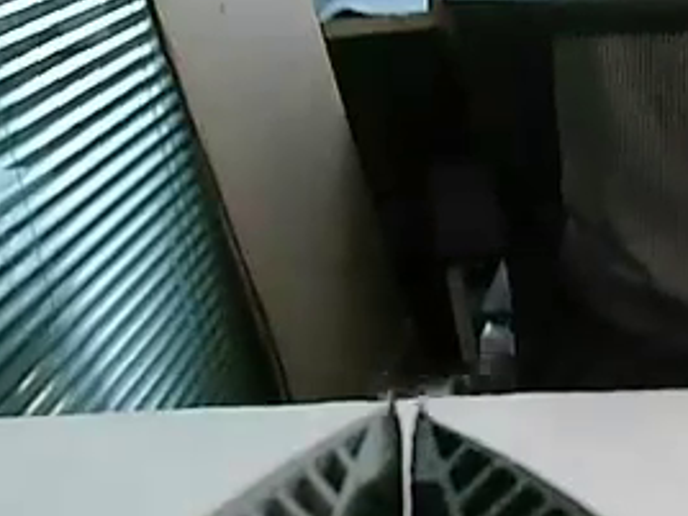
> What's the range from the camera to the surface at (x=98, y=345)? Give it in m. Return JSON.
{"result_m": 1.10}
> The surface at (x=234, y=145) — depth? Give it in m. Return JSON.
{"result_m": 1.29}
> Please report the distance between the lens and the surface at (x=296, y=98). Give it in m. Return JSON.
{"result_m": 1.47}
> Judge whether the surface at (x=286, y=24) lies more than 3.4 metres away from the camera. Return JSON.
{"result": false}
